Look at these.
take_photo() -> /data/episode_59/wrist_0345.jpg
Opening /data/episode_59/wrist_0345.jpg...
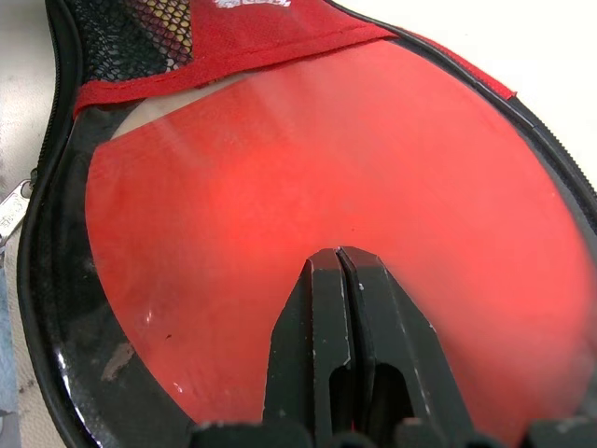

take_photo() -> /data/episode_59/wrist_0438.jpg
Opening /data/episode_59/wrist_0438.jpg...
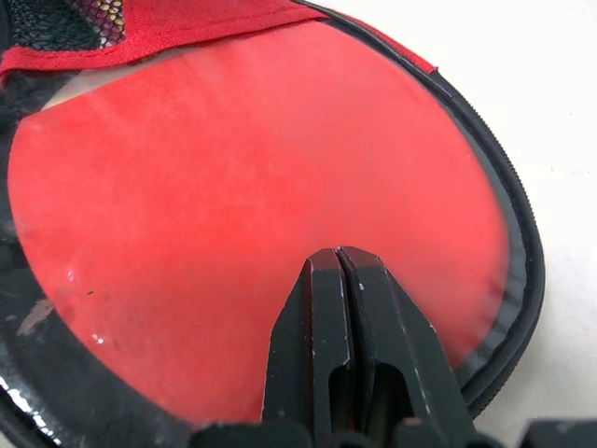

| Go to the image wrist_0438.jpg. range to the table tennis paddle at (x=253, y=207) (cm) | 11 |
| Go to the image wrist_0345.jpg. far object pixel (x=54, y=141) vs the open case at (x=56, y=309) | pixel (x=54, y=141) |
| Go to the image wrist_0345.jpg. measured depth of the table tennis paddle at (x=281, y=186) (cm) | 11 |
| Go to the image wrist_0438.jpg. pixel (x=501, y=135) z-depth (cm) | 14 |
